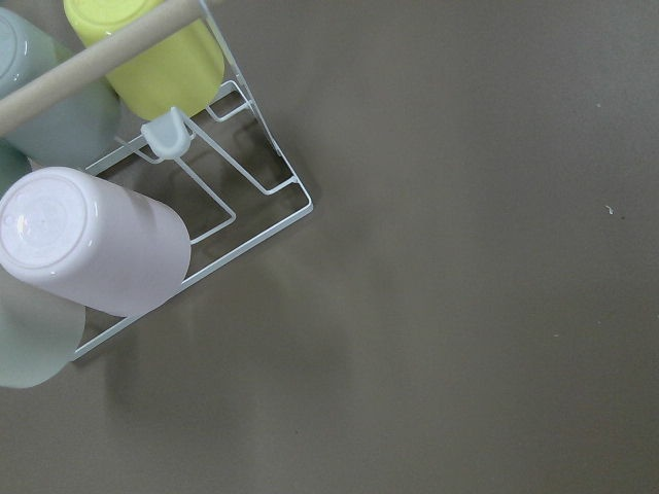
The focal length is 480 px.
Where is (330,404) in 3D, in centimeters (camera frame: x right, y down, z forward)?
(0.0, 11.3, 34.8)

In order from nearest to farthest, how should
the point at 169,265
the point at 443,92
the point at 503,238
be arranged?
the point at 169,265
the point at 503,238
the point at 443,92

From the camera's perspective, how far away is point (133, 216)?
0.24 metres

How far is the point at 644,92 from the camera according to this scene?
14.94 inches

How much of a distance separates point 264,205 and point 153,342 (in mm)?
136

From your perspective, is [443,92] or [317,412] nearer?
[317,412]

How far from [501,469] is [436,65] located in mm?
315

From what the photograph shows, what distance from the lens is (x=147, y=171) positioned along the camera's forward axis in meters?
0.40

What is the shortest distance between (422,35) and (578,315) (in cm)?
25.8

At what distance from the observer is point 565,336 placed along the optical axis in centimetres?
34.4

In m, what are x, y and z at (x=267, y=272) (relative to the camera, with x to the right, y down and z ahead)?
(-0.049, 0.017, 0.373)

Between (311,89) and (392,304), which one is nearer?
(392,304)

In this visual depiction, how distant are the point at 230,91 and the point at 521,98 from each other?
0.24 meters

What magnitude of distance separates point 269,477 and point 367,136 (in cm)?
27.0

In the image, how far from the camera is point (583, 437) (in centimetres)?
32.9

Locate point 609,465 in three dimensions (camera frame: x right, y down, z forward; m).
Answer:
(0.190, 0.147, 0.324)

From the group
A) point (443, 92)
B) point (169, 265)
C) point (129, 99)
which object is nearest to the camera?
point (169, 265)

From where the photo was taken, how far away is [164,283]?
276mm

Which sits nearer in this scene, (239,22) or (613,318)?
(613,318)

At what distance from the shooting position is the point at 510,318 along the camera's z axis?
1.149 feet

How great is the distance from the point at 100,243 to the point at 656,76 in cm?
42.4

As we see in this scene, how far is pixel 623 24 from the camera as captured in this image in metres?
0.39

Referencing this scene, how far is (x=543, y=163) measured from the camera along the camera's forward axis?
374 mm
